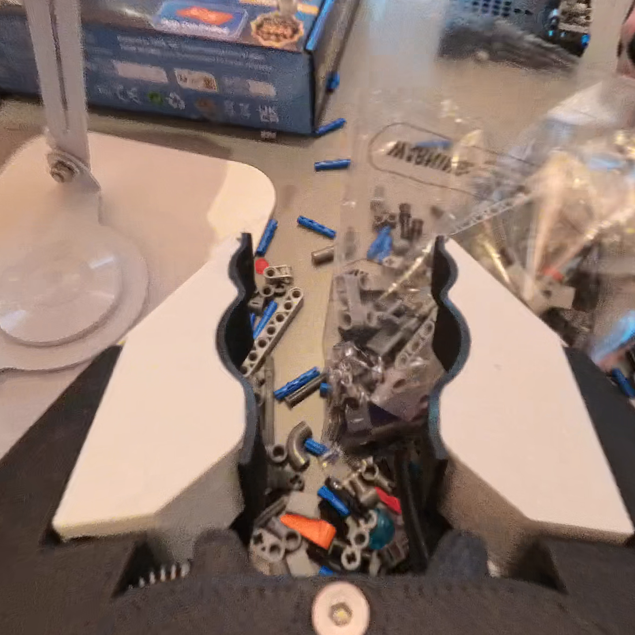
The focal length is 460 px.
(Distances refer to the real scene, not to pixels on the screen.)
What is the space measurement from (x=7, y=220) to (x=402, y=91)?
0.27m

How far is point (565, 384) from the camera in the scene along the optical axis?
0.265 feet

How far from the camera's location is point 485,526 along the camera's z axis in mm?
66

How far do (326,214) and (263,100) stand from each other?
0.277 feet

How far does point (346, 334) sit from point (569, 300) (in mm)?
96

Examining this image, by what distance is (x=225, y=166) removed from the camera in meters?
0.29

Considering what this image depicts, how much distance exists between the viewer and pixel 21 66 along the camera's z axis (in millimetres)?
307

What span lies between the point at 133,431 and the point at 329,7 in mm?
293

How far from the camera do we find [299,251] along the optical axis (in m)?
0.27

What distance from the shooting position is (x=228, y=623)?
0.05 metres

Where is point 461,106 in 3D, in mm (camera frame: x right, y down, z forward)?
(104, -153, 317)

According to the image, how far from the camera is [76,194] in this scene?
0.907 ft

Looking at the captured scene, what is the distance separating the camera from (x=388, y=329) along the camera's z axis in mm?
207

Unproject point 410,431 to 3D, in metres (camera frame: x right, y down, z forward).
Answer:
(0.040, 0.047, 0.198)

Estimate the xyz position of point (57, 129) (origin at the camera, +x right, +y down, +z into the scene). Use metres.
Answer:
(-0.134, -0.100, 0.245)

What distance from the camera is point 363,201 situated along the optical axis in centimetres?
27.4
